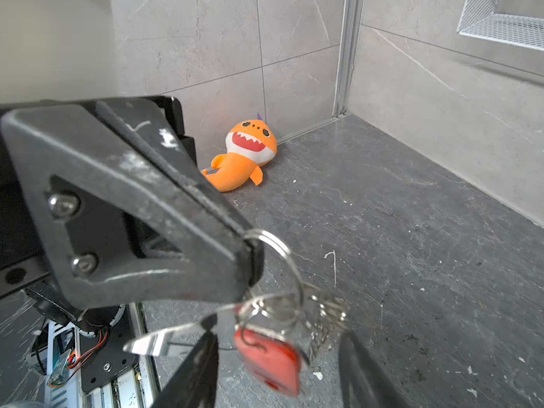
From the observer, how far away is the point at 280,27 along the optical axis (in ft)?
2.11

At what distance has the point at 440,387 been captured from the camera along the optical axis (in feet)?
1.14

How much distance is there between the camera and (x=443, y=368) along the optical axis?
0.36 m

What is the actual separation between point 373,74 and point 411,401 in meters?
0.72

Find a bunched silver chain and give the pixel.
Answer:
(328, 311)

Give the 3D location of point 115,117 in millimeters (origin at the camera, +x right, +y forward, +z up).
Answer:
(-53, 88, 27)

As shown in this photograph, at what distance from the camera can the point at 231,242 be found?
0.215 ft

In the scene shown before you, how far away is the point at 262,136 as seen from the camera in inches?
24.40

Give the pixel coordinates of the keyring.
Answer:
(280, 260)

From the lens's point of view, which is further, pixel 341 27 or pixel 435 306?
pixel 341 27

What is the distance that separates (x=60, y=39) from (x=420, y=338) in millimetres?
480

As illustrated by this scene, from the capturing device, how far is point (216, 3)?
1.797 feet

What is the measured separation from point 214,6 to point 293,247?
503 mm

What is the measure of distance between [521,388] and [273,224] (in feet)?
1.39

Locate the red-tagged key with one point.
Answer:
(269,357)

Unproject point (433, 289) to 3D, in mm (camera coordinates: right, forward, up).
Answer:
(270, 435, -132)

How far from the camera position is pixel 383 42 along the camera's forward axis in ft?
2.22

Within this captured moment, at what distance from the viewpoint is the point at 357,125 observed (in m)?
0.79

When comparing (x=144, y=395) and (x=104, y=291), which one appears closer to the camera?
(x=104, y=291)

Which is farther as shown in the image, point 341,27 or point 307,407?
point 341,27
